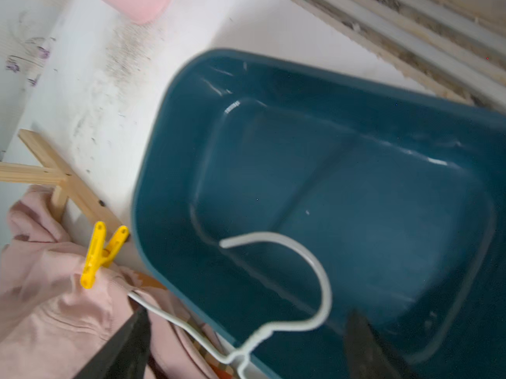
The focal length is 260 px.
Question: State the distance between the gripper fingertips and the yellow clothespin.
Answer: 0.19 m

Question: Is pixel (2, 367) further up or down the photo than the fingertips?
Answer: down

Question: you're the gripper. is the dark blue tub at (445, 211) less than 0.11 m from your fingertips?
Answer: nope

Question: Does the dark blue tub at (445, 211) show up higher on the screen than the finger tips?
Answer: yep

